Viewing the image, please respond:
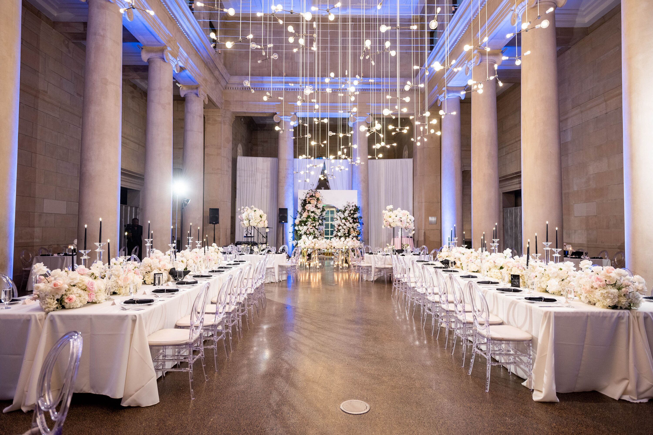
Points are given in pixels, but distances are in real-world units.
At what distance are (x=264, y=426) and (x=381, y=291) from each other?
6413mm

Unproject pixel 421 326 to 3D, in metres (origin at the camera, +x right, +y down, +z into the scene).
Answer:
(1.43, 1.64, 5.90)

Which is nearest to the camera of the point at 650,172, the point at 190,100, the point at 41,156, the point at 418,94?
the point at 650,172

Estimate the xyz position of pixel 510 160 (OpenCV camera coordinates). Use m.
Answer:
(6.95, -2.14, 14.85)

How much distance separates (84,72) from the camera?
36.7 ft

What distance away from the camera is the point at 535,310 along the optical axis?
11.8 feet

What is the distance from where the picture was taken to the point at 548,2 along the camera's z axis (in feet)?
24.1

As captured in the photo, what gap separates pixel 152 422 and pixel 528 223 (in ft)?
22.8

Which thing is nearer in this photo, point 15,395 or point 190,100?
point 15,395

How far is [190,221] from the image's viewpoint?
42.8ft

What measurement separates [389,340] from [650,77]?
4.83 metres

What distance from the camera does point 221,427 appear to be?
287cm

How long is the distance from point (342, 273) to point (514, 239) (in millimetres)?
7360

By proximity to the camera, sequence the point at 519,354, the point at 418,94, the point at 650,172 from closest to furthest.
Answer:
the point at 519,354 < the point at 650,172 < the point at 418,94

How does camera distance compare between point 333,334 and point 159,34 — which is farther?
point 159,34

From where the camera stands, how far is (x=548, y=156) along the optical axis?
282 inches

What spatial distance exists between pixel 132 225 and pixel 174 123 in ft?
27.4

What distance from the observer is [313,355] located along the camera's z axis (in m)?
4.48

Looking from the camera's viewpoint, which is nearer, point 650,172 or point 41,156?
point 650,172

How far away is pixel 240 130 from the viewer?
63.8 feet

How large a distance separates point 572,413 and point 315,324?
3501 mm

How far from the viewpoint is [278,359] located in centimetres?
436

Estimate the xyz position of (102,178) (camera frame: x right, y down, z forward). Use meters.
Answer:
(-4.05, -0.71, 7.10)
